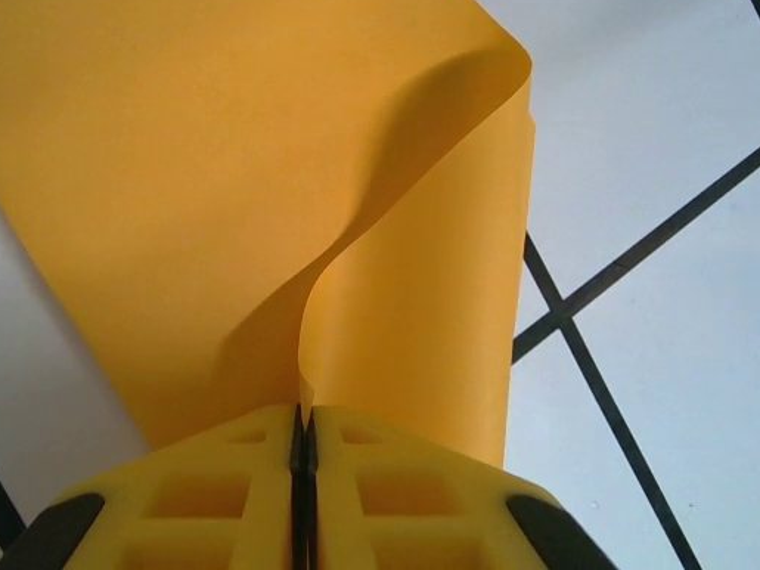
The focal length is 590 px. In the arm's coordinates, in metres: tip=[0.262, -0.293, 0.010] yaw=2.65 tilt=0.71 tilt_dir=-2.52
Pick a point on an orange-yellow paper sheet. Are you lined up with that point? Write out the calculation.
Orange-yellow paper sheet: pixel (229, 96)
Where the gripper would land if it went straight down: (299, 428)
Offset right in the picture ≈ -0.013 m
Offset up in the picture ≈ 0.056 m
Picture right, in the arm's axes = (cos(yaw), sin(yaw)) = (cos(2.65), sin(2.65)) = (-0.882, 0.472)
Picture up, in the arm's axes = (-sin(yaw), cos(yaw)) = (-0.472, -0.882)
Move = offset right × picture right + offset up × picture up = -0.013 × (-0.882, 0.472) + 0.056 × (-0.472, -0.882) = (-0.015, -0.056) m
Target = tip + move = (0.262, -0.293) + (-0.015, -0.056) = (0.247, -0.349) m
Length of the move = √((-0.015)² + (-0.056)²) = 0.058 m
Lined up (within 0.02 m)? 0.058 ≥ 0.02, so no
